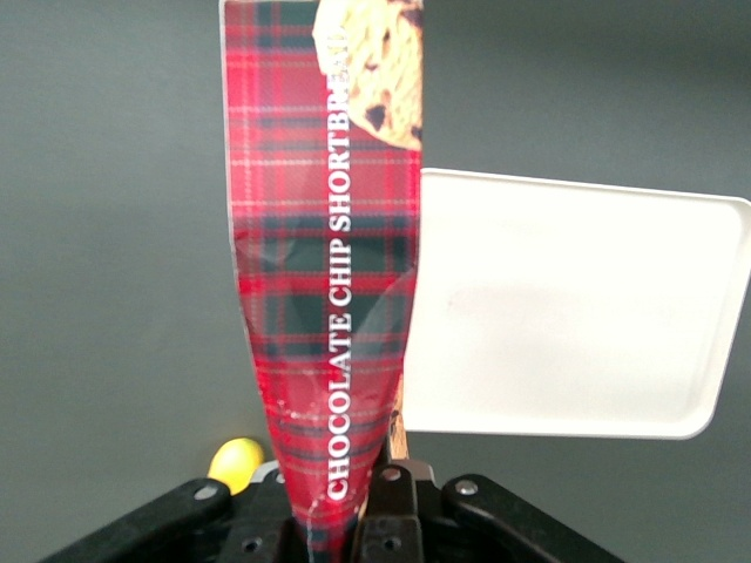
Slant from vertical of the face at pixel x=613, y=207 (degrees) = 86
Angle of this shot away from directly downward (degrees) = 12
